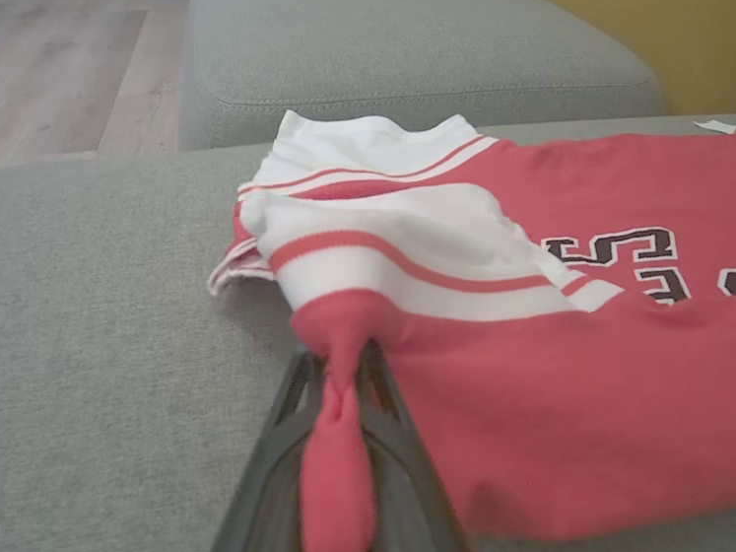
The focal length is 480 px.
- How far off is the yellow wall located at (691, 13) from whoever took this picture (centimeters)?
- 59.6 centimeters
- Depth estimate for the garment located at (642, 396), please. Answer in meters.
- 0.140 meters
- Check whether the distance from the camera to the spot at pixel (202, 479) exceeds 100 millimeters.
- yes
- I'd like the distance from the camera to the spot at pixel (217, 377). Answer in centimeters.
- 17.0 centimeters
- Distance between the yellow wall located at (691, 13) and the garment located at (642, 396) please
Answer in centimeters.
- 64.6 centimeters
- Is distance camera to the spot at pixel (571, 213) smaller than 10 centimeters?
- no
